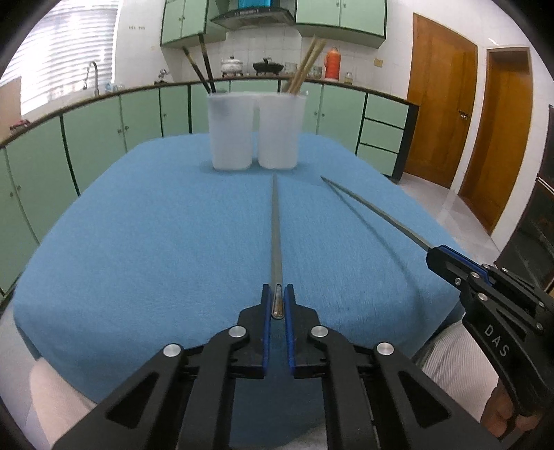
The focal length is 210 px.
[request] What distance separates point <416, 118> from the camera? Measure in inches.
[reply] 50.5 inches
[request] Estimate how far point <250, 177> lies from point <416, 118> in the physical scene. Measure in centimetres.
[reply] 178.6 centimetres
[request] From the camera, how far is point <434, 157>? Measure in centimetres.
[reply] 184.0 centimetres
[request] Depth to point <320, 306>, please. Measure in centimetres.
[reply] 14.1 centimetres
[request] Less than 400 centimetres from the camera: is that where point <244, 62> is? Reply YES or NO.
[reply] YES
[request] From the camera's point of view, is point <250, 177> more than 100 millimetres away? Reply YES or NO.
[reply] YES
